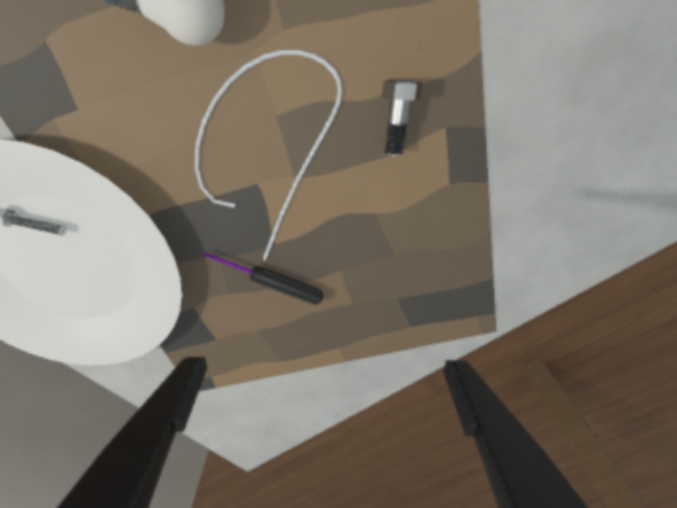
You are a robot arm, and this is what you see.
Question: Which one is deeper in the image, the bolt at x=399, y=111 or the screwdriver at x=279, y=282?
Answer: Probably the screwdriver.

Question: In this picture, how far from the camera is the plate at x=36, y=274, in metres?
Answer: Roughly 0.345 m from the viewpoint.

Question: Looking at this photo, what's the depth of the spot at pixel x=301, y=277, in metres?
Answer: About 0.362 m.

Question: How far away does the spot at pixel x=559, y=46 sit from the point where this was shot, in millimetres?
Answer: Its depth is about 278 mm.

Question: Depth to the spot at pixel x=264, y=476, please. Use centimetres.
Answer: Its depth is about 192.1 cm.

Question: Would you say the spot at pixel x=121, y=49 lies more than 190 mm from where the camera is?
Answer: Yep.

